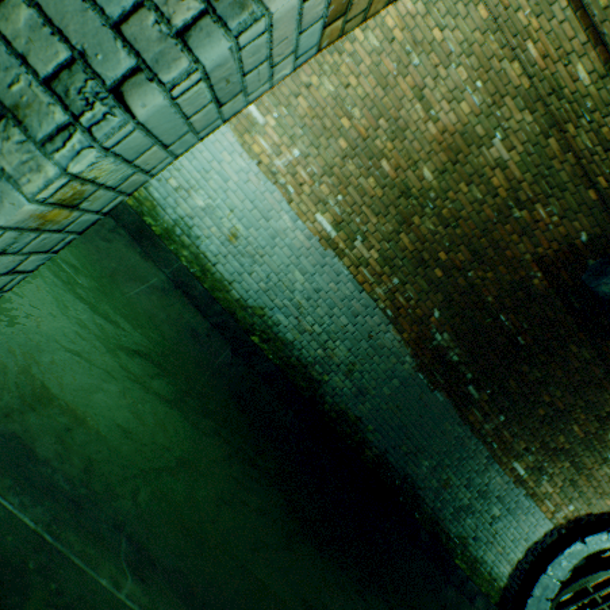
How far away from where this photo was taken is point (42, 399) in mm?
2763

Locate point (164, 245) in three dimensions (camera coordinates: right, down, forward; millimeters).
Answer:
(-1760, -752, 5809)

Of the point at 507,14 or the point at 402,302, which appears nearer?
the point at 507,14

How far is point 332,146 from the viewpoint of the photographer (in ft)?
18.9

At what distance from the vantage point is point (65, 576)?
5.23 feet

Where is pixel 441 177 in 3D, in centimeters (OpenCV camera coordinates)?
(180, -165, 550)

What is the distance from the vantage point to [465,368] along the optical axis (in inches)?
250

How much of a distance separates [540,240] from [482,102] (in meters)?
1.84

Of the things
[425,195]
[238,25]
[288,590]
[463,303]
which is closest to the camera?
[238,25]

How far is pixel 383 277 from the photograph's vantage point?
610cm

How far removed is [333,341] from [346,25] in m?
5.08

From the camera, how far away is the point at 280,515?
4.58m

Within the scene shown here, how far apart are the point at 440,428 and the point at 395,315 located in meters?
1.95

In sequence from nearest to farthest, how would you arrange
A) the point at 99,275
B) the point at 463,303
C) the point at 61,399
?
the point at 61,399
the point at 99,275
the point at 463,303

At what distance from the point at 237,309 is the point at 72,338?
2473mm

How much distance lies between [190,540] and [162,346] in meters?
2.45

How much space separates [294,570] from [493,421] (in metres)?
4.03

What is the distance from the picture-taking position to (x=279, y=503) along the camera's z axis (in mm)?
4778

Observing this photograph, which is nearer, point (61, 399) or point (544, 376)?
point (61, 399)

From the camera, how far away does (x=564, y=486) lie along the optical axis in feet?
22.1

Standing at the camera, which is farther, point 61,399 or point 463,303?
point 463,303

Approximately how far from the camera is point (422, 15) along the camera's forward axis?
4.62 metres

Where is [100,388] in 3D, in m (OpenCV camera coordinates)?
(-1.59, 0.67, 3.62)
